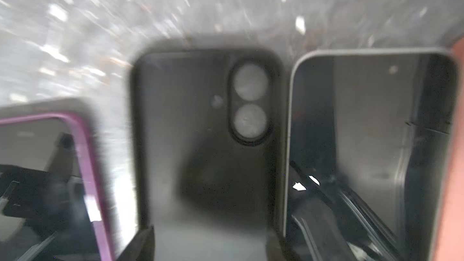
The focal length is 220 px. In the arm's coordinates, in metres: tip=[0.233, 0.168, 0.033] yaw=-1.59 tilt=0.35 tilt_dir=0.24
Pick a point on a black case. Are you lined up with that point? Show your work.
Black case: pixel (209, 176)
Going straight down, the gripper lands at: (211, 209)
Gap right in the picture ~ -0.001 m
Gap up in the picture ~ 0.018 m
Picture right, in the arm's axes = (cos(yaw), sin(yaw)) = (cos(-1.59), sin(-1.59)) = (-0.019, -1.000)
Picture up, in the arm's axes = (-sin(yaw), cos(yaw)) = (1.000, -0.019)
Move = gap right * picture right + gap up * picture up = -0.001 * (-0.019, -1.000) + 0.018 * (1.000, -0.019) = (0.018, 0.001) m
New position = tip + move = (0.233, 0.168) + (0.018, 0.001) = (0.251, 0.169) m
Distance to move = sqrt(0.018**2 + 0.001**2) = 0.018 m
Lined up (within 0.02 m)? 0.018 < 0.02, so yes
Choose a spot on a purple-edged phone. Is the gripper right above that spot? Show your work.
Purple-edged phone: pixel (24, 158)
Going straight down, the gripper lands at: (211, 209)
Gap right in the picture ~ -0.100 m
Gap up in the picture ~ 0.025 m
Picture right, in the arm's axes = (cos(yaw), sin(yaw)) = (cos(-1.59), sin(-1.59)) = (-0.019, -1.000)
Picture up, in the arm's axes = (-sin(yaw), cos(yaw)) = (1.000, -0.019)
Move = gap right * picture right + gap up * picture up = -0.100 * (-0.019, -1.000) + 0.025 * (1.000, -0.019) = (0.027, 0.100) m
New position = tip + move = (0.233, 0.168) + (0.027, 0.100) = (0.260, 0.268) m
Distance to move = sqrt(0.027**2 + 0.100**2) = 0.104 m
Lined up (within 0.02 m)? 0.104 >= 0.02, so no
